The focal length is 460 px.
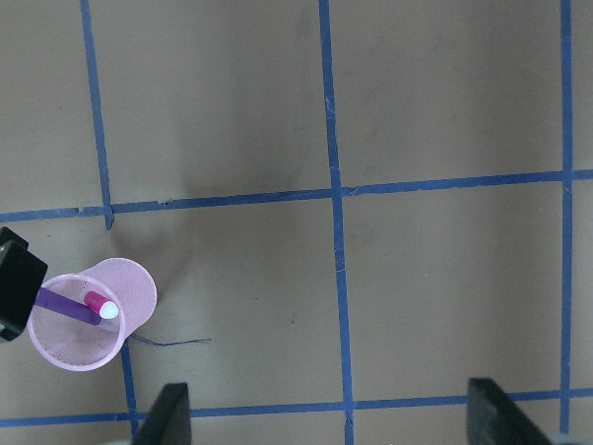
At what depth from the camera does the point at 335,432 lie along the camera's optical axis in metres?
0.51

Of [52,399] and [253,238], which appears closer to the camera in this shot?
[253,238]

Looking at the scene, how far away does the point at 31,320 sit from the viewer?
0.42m

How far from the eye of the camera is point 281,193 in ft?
1.58

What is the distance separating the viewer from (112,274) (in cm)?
43.9

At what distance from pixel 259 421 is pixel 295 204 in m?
0.25

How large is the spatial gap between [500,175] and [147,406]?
0.46 m

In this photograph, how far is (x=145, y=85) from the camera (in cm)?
47.1

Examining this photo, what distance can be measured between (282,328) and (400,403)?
0.16 meters

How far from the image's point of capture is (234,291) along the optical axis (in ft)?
1.63

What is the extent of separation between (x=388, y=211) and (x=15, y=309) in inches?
13.49

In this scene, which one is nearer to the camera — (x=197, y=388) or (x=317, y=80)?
(x=317, y=80)

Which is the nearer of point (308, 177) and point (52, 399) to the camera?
point (308, 177)

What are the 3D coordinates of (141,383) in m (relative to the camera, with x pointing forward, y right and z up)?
(0.514, -0.176, -0.182)

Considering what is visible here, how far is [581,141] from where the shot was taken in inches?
18.23

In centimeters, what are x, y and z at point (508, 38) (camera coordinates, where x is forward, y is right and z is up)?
(45.3, 21.1, 18.3)

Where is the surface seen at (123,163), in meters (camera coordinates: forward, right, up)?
(0.483, -0.183, 0.062)

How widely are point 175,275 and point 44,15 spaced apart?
301mm

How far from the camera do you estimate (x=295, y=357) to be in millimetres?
504

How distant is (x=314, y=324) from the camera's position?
0.50m

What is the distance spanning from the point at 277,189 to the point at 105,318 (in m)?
0.21
